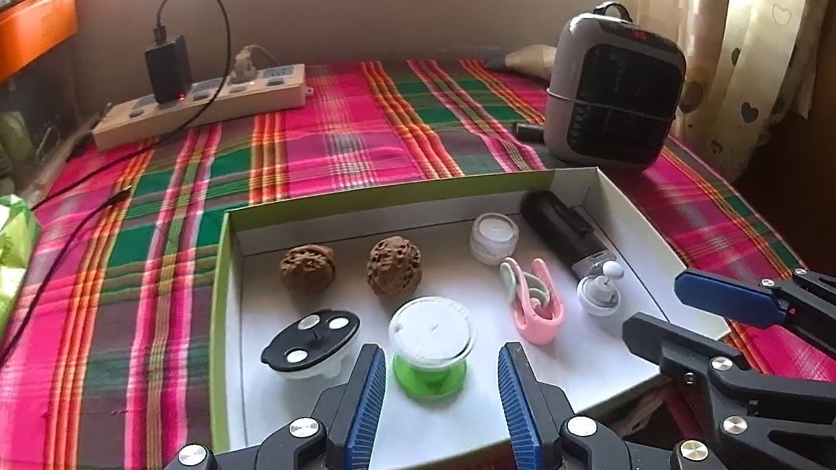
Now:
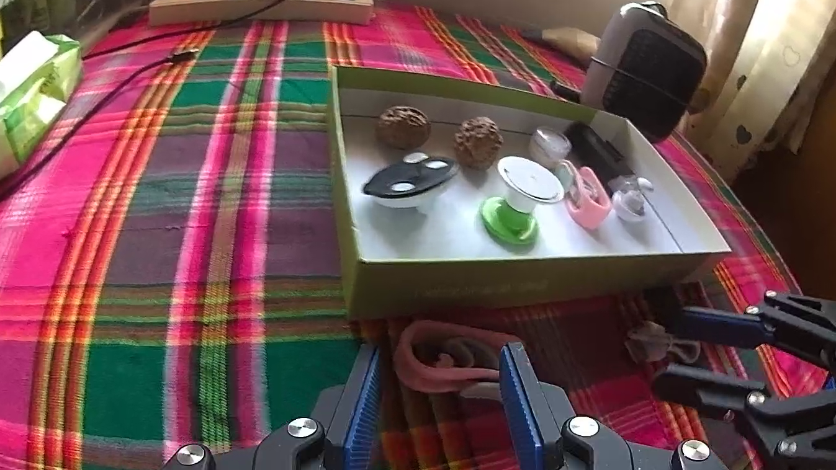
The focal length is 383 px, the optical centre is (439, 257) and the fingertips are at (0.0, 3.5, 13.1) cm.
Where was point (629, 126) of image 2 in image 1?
[599, 176]
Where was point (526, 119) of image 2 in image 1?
[466, 206]
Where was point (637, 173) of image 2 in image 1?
[610, 244]
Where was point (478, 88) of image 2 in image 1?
[397, 187]
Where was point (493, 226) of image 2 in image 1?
[406, 384]
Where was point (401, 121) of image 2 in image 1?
[297, 268]
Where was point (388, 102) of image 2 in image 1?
[293, 236]
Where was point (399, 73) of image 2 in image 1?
[304, 193]
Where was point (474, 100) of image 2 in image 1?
[394, 204]
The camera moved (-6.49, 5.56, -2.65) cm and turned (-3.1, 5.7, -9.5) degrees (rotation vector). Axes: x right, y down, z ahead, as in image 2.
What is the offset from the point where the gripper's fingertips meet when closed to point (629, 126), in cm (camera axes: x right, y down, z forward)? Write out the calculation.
Match in image 1: (599, 176)
Lens distortion: too large to triangulate
Depth by eye ~ 28.0 cm
Right of the camera ~ 15.9 cm
Down from the camera ~ -11.0 cm
From the fingertips = (right, down, depth) - fingertips = (15.9, -11.0, 28.0) - (0.0, 3.5, 13.1) = (15.9, -14.5, 14.9) cm
Between the fingers? no
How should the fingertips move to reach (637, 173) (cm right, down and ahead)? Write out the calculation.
Match in image 1: (610, 244)
Lens distortion: too large to triangulate
Depth by eye ~ 27.8 cm
Right of the camera ~ 16.2 cm
Down from the camera ~ -6.9 cm
From the fingertips = (right, down, depth) - fingertips = (16.2, -6.9, 27.8) - (0.0, 3.5, 13.1) = (16.2, -10.4, 14.7) cm
Between the fingers? no
